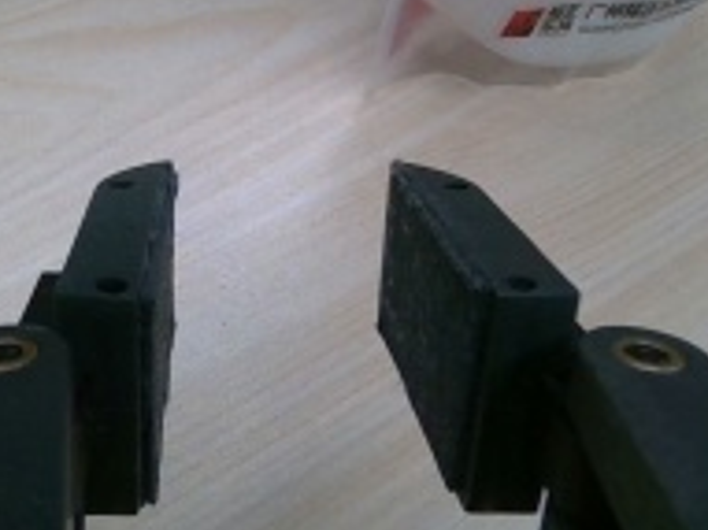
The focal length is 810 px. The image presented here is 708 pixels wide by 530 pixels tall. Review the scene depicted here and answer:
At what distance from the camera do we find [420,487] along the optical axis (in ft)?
0.497

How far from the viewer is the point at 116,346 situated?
7.7 centimetres

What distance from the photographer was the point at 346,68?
0.203 m

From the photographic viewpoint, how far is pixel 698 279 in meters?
0.194

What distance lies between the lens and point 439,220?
0.097 metres

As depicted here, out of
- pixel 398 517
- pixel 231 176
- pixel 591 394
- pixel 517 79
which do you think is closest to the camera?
pixel 591 394

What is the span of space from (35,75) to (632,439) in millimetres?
156

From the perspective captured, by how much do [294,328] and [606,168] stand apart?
9.2cm

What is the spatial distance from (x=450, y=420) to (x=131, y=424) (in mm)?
35

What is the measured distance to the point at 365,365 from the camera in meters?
0.161

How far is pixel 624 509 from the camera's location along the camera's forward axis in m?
0.069

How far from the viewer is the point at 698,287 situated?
0.194m

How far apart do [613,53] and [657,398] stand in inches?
6.31

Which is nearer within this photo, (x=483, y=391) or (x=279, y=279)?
(x=483, y=391)

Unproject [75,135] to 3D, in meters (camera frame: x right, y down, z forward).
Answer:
(-0.062, -0.029, 0.172)

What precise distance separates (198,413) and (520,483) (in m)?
0.073

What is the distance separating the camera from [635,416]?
7.1cm

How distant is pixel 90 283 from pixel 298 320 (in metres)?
0.086

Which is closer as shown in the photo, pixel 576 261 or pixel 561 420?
pixel 561 420

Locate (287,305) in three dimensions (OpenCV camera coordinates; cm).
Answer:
(-1.4, 0.8, 16.3)

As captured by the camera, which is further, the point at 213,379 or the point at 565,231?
the point at 565,231

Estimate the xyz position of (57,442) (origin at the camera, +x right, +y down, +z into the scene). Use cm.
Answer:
(-2.3, 1.4, 6.1)

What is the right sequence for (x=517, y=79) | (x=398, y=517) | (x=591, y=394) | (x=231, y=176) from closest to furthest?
(x=591, y=394) → (x=398, y=517) → (x=231, y=176) → (x=517, y=79)
